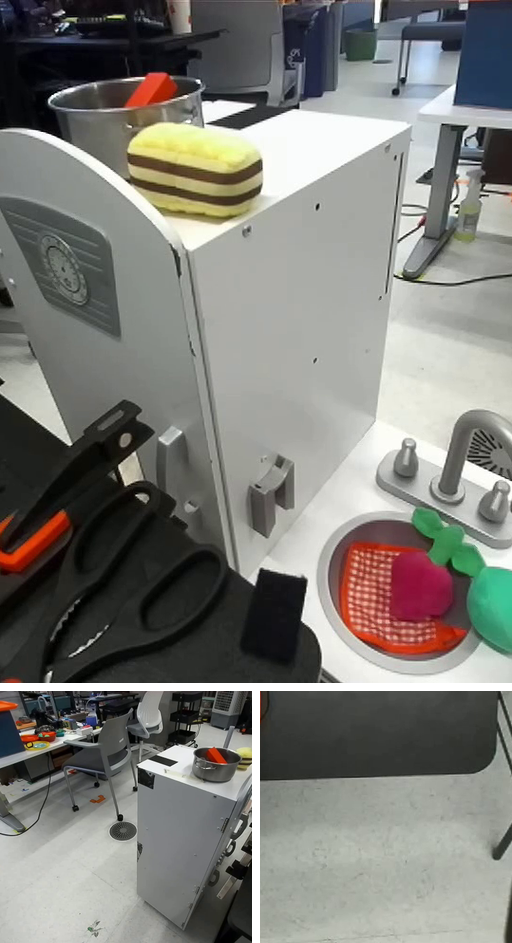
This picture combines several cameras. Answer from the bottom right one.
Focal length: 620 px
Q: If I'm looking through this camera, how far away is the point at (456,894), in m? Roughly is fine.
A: about 1.19 metres
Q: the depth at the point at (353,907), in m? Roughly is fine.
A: about 1.15 metres
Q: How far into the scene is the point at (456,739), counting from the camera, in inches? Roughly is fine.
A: about 17 inches
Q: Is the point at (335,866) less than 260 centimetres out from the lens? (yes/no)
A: yes
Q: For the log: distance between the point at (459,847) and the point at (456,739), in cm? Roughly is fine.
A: about 75 centimetres
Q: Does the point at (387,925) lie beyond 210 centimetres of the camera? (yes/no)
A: no
